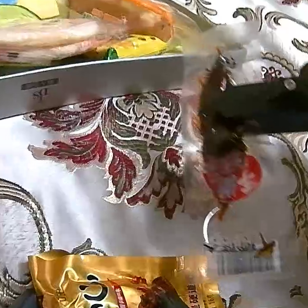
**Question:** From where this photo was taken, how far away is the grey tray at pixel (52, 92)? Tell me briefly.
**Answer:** Looks like 20.3 centimeters.

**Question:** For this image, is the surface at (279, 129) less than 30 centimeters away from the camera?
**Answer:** yes

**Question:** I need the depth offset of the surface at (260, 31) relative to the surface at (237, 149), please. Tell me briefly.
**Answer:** It's 19.1 centimeters farther away.

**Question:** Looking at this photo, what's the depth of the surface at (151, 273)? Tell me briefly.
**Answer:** About 13.9 centimeters from the camera.

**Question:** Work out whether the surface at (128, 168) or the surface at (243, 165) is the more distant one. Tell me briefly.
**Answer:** I think the surface at (128, 168).

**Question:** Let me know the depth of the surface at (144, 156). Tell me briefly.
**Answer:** Roughly 21.9 centimeters.

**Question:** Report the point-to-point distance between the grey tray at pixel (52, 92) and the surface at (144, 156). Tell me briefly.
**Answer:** Just about 7.3 centimeters.

